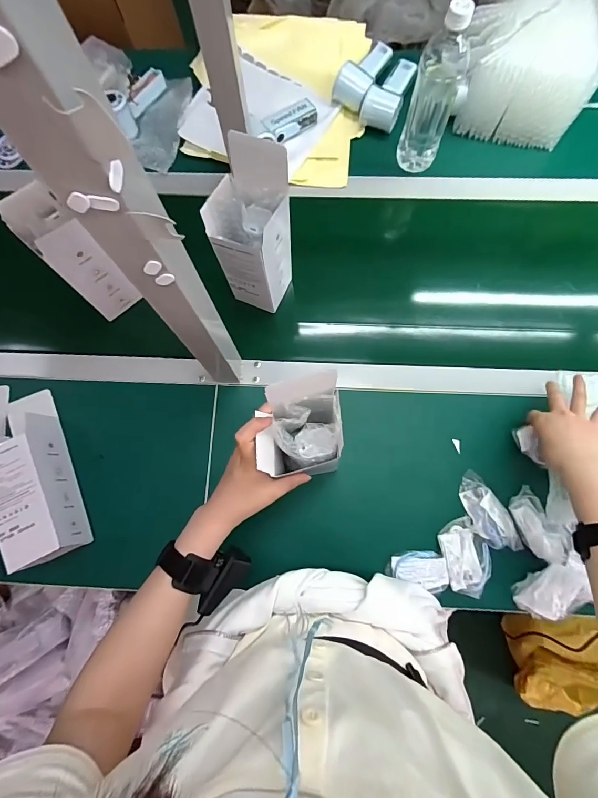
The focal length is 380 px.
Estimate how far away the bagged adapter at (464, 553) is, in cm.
51.3
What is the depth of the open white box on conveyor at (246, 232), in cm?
51.0
